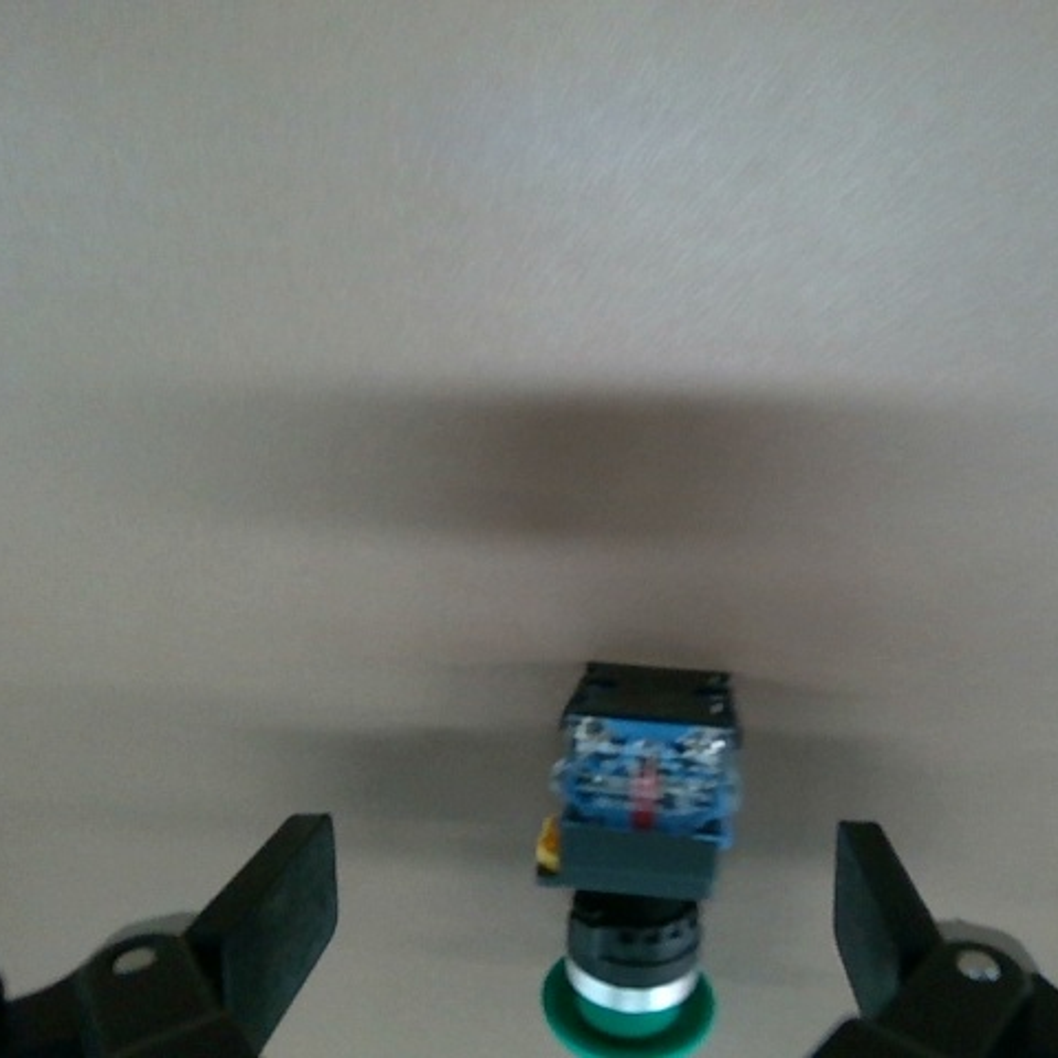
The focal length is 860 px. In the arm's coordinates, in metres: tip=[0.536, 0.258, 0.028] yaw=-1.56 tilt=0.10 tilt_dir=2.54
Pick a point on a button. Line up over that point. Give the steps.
Button: pixel (644, 823)
Spot straight below the gripper: (593, 842)
Error right in the image ≈ 0.009 m
Error up in the image ≈ 0.004 m
Image right, in the arm's axes = (cos(yaw), sin(yaw)) = (cos(-1.56), sin(-1.56)) = (0.011, -1.000)
Image up, in the arm's axes = (-sin(yaw), cos(yaw)) = (1.000, 0.011)
Move = error right × image right + error up × image up = 0.009 × (0.011, -1.000) + 0.004 × (1.000, 0.011) = (0.004, -0.009) m
Goal = tip + move = (0.536, 0.258) + (0.004, -0.009) = (0.540, 0.249) m
Length of the move = √(0.004² + (-0.009)²) = 0.010 m
Lined up before the move (within 0.02 m)? 0.010 < 0.02, so yes
